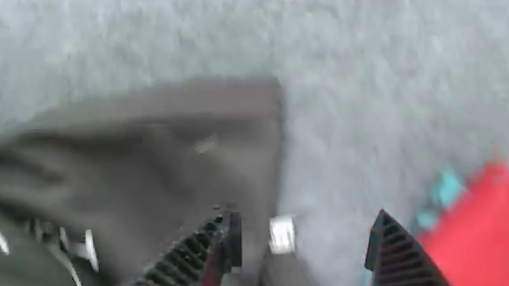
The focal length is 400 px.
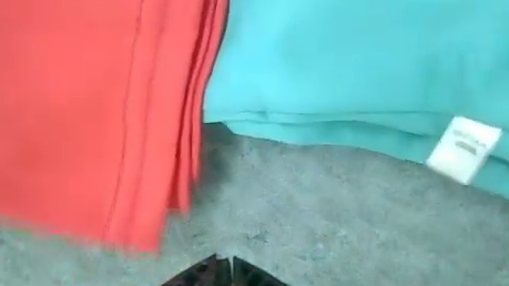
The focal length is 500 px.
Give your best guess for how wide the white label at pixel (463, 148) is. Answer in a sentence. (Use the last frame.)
I'd estimate 1.5 cm.
